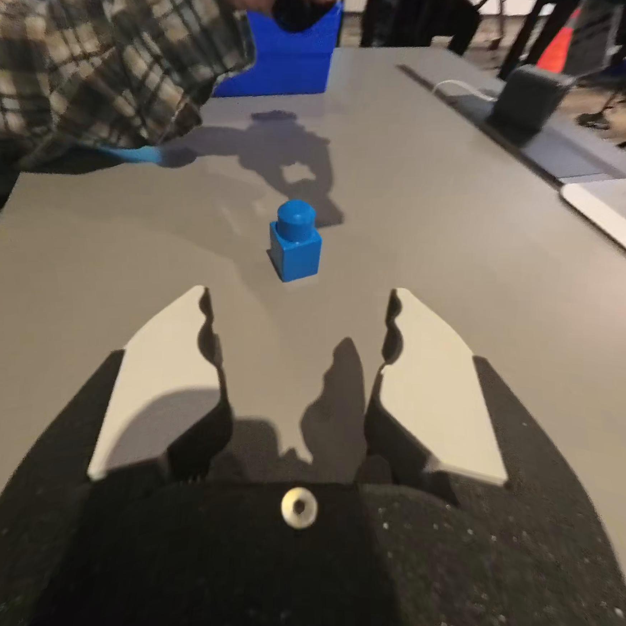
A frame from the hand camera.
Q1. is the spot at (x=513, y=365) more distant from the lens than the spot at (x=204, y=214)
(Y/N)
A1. N

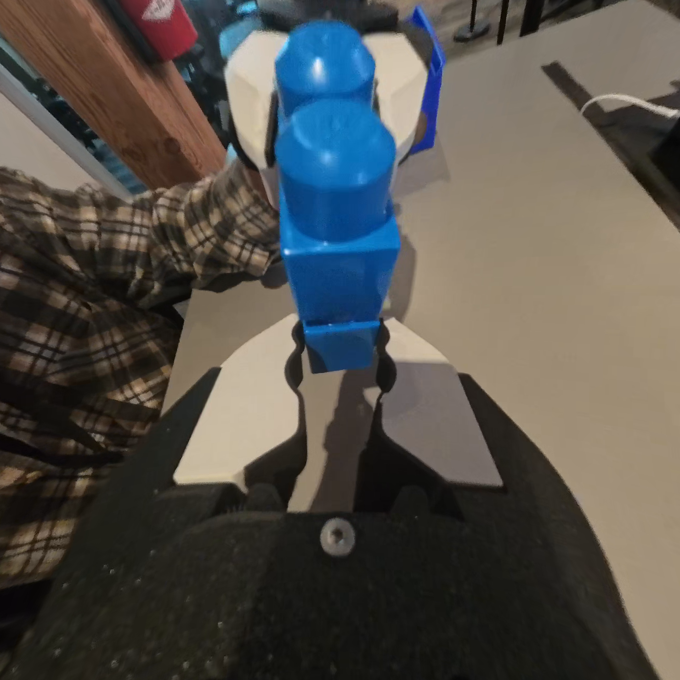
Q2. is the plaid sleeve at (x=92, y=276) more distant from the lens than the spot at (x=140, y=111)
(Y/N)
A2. N

